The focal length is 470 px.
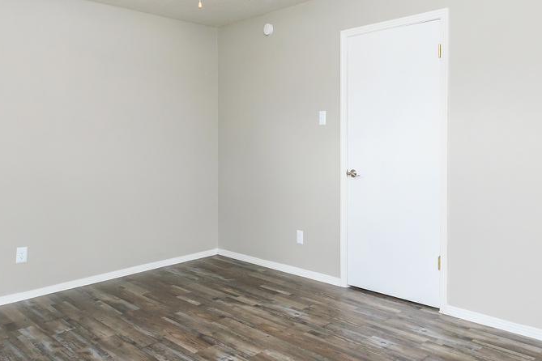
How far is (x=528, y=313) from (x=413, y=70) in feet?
6.03

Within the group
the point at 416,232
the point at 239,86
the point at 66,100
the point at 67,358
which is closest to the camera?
the point at 67,358

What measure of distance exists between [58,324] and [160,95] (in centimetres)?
229

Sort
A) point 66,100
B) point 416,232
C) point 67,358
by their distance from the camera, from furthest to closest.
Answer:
point 66,100
point 416,232
point 67,358

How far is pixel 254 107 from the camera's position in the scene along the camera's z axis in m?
4.72

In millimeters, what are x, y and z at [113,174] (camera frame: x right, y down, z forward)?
(-1431, -61, 4416)

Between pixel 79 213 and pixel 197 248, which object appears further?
pixel 197 248

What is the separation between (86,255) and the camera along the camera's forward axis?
4.29 metres

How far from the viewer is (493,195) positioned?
2973mm

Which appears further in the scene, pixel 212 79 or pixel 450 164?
pixel 212 79

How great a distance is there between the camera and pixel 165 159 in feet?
15.6

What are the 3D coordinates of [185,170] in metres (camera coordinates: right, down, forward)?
(-0.87, -0.11, 4.92)

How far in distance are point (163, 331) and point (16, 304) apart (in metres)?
1.41

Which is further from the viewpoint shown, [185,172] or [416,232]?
[185,172]

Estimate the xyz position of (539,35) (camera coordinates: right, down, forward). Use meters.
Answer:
(1.65, -0.89, 2.71)

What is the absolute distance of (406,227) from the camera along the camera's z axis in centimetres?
351

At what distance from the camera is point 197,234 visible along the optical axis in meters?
5.05

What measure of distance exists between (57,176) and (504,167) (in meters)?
3.50

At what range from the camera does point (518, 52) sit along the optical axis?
9.23 feet

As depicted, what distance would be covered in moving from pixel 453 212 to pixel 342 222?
1032 millimetres

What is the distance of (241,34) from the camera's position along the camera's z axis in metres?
4.81

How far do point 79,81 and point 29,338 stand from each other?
2137 mm

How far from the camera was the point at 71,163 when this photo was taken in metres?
4.17
